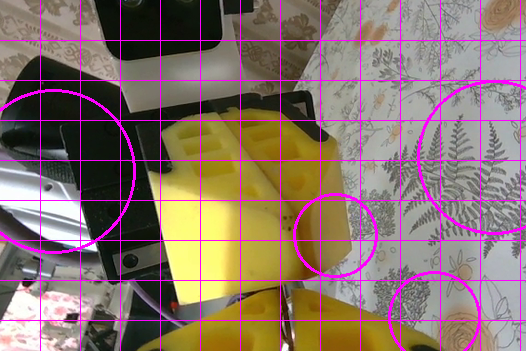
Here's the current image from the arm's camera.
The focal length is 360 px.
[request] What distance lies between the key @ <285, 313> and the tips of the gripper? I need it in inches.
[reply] 0.6 in
